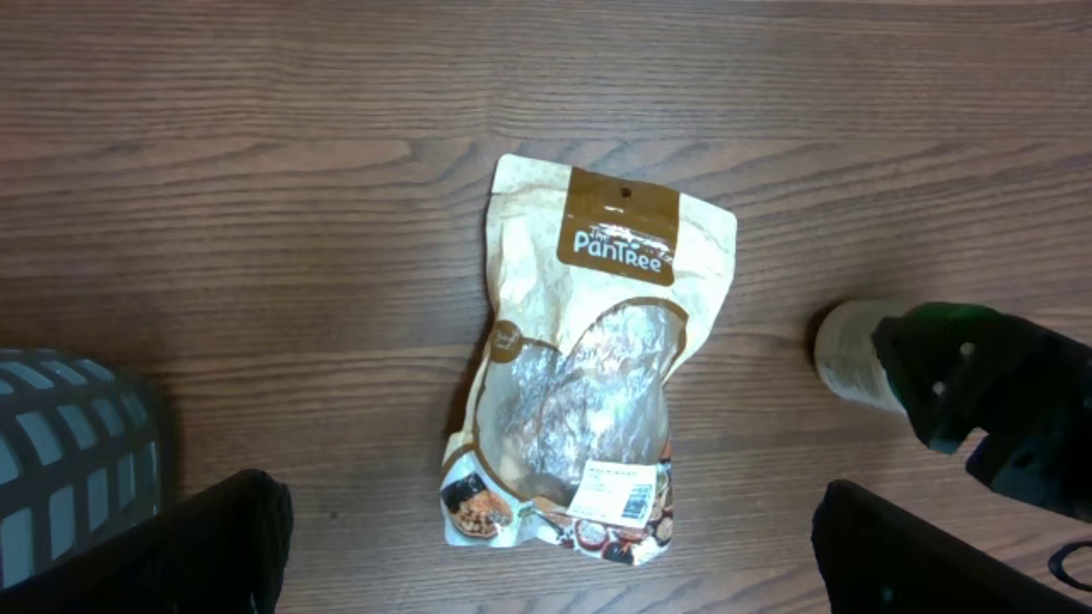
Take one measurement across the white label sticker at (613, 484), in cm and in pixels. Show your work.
Physical size ≈ 3.4 cm
Edges: (608, 522), (616, 465)
Size in the image = √((616 − 608)² + (522 − 465)²) = 58 px
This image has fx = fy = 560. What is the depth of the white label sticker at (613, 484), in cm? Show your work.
Distance = focal length × physical size / size in the image = 560 × 3.4 / 58 = 32.8 cm
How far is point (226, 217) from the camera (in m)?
0.31
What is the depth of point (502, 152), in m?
0.34
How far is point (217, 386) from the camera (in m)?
0.31
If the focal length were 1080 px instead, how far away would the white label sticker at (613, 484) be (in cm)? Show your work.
Distance = focal length × physical size / size in the image = 1080 × 3.4 / 58 = 63.3 cm
